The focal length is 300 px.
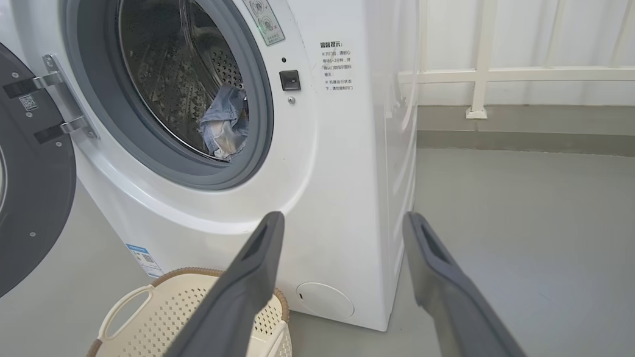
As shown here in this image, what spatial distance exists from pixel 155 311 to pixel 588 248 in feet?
2.727

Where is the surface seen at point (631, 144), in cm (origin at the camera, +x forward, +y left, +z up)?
(75.8, -87.4, 9.3)

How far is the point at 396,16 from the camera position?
340 mm

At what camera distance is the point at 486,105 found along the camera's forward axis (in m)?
1.015

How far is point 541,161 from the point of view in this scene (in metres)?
0.821

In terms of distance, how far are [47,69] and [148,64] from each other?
0.500 ft

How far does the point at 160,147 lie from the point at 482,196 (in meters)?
0.732

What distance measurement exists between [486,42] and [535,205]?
1.586ft

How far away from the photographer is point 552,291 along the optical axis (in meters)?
0.511

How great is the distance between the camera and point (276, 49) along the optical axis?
0.990ft

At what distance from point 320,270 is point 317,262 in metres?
0.020

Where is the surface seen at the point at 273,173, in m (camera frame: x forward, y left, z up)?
(0.400, 0.058, 0.006)

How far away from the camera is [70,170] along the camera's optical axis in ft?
1.555

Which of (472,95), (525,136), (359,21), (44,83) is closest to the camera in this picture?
(359,21)

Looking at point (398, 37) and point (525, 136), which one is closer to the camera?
point (398, 37)

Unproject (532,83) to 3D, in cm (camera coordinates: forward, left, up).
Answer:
(93.0, -70.8, 31.1)

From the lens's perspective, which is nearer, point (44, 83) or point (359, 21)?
point (359, 21)

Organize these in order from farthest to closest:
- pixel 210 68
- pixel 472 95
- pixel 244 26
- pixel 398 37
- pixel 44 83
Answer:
pixel 472 95
pixel 210 68
pixel 44 83
pixel 398 37
pixel 244 26

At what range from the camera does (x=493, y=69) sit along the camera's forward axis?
881mm

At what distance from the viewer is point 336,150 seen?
32.1 cm

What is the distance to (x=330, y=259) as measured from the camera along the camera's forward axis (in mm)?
429

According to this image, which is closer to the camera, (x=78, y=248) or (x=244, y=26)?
(x=244, y=26)

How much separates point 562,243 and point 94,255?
1.148 metres
